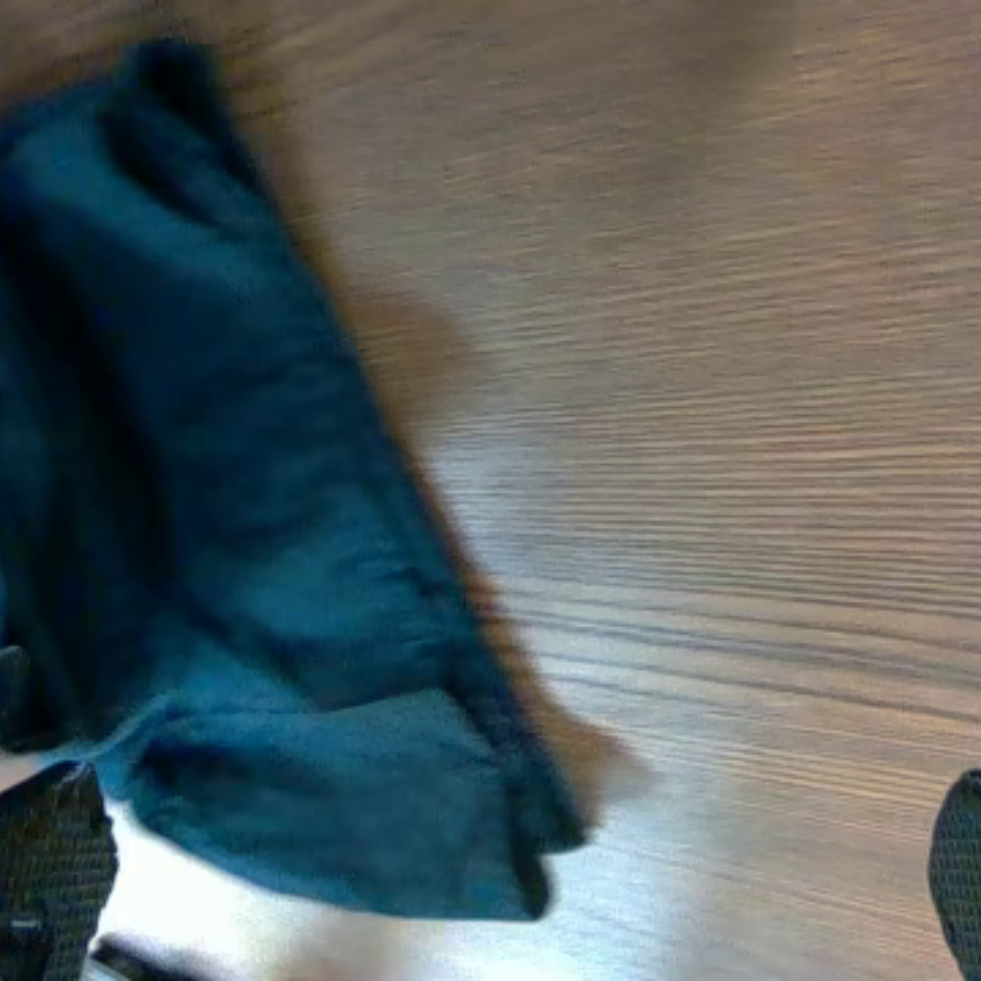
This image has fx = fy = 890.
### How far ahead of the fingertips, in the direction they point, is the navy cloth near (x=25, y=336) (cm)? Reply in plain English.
The approach-axis offset between the TCP and the navy cloth near (x=25, y=336) is 18.9 cm.

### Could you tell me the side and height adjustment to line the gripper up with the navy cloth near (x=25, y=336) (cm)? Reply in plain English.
The horizontal and vertical correction to target the navy cloth near (x=25, y=336) is 15.2 cm to the left and 0.2 cm up.

